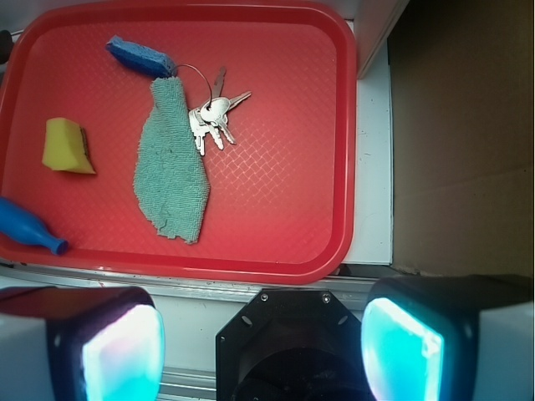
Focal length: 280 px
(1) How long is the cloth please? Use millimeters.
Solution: 145 millimetres.
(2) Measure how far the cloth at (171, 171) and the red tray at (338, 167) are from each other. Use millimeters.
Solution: 178 millimetres.
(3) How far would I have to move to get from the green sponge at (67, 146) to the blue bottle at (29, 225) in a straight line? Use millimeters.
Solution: 93 millimetres.
